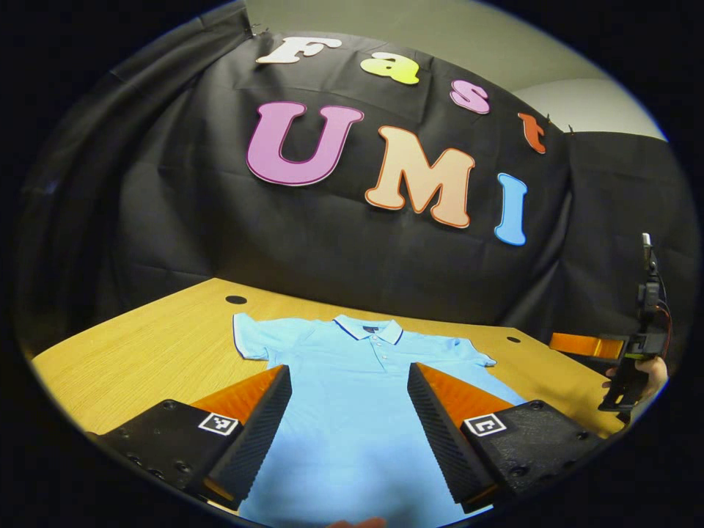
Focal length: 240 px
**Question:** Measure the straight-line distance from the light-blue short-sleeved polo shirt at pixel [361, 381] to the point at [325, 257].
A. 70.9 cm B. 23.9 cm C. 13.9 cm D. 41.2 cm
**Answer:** D

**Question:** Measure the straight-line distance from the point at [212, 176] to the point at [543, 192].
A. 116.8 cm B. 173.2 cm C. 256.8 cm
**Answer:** A

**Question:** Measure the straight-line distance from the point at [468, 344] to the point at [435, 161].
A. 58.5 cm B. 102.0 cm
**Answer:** A

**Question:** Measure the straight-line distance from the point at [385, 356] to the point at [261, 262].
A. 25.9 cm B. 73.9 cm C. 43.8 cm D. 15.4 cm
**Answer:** C

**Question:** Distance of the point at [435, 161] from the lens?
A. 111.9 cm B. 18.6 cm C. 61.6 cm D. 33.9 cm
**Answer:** C

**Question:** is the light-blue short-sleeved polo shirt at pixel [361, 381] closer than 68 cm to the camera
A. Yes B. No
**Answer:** A

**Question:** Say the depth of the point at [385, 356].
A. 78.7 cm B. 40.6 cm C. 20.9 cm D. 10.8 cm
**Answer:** B

